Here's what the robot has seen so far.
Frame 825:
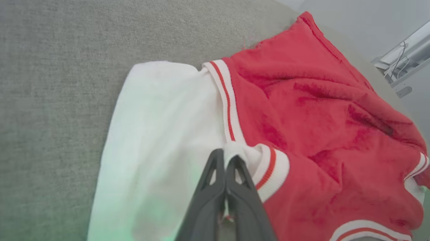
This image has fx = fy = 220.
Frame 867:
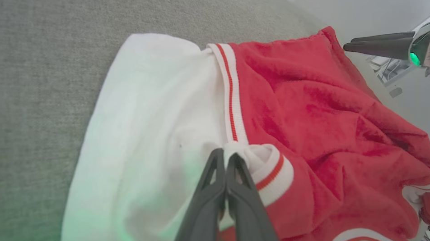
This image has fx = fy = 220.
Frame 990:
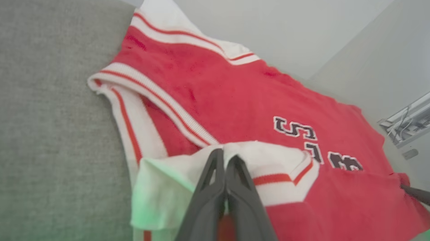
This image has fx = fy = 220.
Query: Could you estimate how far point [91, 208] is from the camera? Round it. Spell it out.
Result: Eleven centimetres.
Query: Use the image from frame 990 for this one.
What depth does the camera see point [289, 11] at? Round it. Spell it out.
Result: Forty-eight centimetres.
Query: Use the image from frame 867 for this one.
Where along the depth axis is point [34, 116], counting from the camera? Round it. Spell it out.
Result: Nine centimetres.
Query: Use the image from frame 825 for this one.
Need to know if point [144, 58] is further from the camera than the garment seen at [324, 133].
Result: No.
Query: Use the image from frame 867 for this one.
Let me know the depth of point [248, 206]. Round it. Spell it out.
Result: Seven centimetres.
